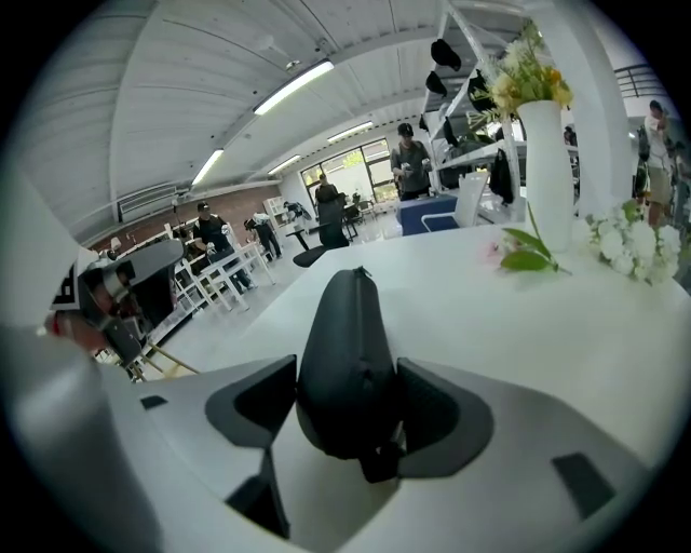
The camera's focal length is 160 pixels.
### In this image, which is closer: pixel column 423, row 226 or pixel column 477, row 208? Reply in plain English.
The closer one is pixel column 477, row 208.

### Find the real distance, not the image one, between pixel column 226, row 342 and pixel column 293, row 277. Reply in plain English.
Around 1.53 m.

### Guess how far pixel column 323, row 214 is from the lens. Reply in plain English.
1.89 m.

